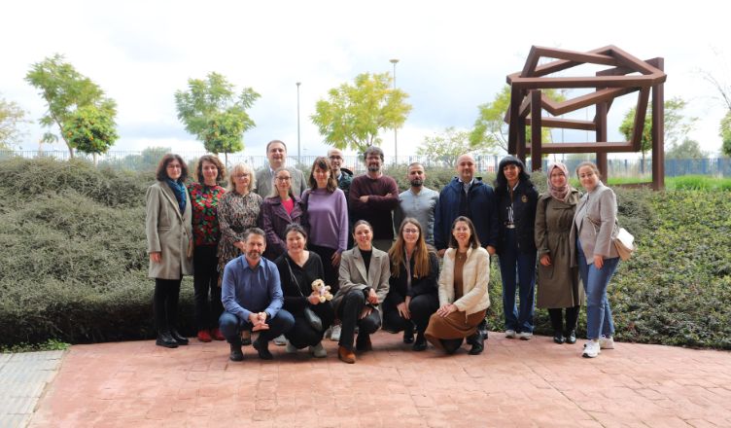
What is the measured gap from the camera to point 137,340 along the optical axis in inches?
276

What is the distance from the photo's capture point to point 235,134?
32.2m

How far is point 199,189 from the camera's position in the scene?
22.1ft

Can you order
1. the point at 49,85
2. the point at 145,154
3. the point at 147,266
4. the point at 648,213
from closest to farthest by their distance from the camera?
the point at 147,266 < the point at 648,213 < the point at 145,154 < the point at 49,85

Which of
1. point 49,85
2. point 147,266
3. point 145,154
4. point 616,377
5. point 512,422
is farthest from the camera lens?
point 49,85

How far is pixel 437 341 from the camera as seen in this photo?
6105 mm

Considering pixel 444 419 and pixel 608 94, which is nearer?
pixel 444 419

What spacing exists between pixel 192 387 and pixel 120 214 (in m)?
6.35

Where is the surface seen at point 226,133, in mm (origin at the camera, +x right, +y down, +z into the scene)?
(-6827, -3925, 32094)

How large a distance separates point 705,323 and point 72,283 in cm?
728

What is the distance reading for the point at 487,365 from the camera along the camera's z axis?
5.73 meters

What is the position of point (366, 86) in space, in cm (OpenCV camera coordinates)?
(8, -690, 3541)

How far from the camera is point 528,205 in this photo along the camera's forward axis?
6.52 meters

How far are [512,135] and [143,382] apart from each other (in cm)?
1049

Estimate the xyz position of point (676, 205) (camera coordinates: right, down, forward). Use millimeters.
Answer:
(5776, -154, 12195)

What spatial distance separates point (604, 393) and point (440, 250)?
230 centimetres

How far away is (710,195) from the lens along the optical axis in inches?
521

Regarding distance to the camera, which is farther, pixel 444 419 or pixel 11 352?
pixel 11 352

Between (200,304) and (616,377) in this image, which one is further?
(200,304)

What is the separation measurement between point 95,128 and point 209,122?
11331 millimetres

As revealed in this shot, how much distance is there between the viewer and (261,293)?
5992 millimetres

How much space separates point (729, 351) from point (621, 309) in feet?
4.14

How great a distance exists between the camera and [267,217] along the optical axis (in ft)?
21.4
